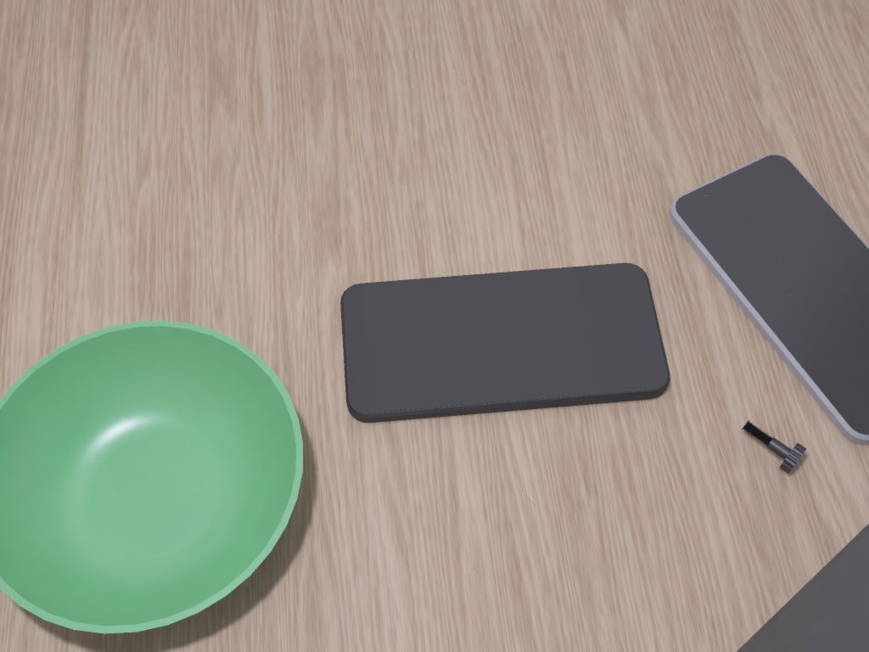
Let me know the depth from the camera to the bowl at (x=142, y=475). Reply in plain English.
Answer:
The camera is separated from the bowl at (x=142, y=475) by 0.500 m.
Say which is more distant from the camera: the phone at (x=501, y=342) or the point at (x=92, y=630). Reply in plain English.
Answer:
Out of the phone at (x=501, y=342) and the point at (x=92, y=630), the one further from the camera is the phone at (x=501, y=342).
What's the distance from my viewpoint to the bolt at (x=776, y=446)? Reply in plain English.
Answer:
From the lens, the bolt at (x=776, y=446) is about 0.502 m away.
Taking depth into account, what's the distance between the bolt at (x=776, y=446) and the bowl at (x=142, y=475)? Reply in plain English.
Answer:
The 3D distance between the bolt at (x=776, y=446) and the bowl at (x=142, y=475) comes to 0.295 m.
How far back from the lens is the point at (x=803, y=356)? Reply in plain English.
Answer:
The z-distance from the camera to the point at (x=803, y=356) is 0.527 m.
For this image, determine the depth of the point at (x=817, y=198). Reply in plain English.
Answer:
From where the picture was taken, the point at (x=817, y=198) is about 0.575 m away.
